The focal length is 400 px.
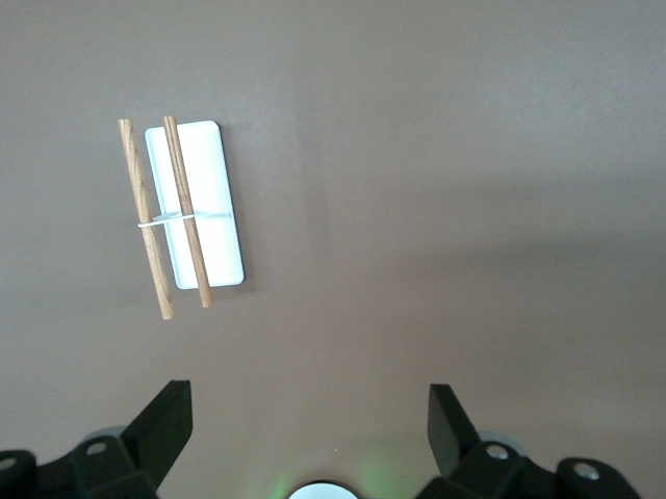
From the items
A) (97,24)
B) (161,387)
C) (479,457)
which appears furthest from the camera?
(161,387)

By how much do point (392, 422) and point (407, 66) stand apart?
0.552 m

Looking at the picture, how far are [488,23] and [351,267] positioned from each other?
37.9 cm

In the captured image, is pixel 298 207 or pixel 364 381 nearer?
pixel 298 207

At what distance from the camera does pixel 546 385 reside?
64.4cm

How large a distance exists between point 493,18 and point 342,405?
24.11 inches

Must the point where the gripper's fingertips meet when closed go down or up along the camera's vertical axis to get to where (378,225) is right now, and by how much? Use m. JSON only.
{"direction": "up", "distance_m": 0.105}

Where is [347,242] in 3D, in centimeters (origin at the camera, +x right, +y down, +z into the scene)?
(1.6, -1.7, 60.2)

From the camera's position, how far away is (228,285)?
0.620m

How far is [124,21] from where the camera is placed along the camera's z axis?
0.542m

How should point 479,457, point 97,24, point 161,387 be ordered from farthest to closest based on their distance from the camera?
1. point 161,387
2. point 97,24
3. point 479,457

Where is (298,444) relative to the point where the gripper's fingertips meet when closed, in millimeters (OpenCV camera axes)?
(-55, 266, 527)

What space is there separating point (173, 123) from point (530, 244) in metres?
0.512

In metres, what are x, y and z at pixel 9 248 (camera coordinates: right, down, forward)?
(-0.513, -0.008, 0.628)

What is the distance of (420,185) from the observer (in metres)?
0.578

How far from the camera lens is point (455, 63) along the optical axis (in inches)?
21.14

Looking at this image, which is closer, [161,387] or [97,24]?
[97,24]

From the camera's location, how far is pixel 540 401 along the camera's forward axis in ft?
2.137

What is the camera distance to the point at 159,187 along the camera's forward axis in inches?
23.12

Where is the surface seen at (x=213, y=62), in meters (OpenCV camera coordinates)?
(-0.168, -0.262, 0.550)

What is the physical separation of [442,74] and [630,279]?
41.1 cm

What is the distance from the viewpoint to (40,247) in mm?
625

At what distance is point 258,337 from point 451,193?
0.370m

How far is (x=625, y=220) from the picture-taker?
1.893ft

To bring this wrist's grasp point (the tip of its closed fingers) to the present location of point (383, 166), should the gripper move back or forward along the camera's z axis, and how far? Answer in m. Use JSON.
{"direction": "forward", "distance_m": 0.409}

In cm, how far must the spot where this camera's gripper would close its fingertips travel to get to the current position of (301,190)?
45.1

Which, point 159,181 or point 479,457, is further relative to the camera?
point 159,181
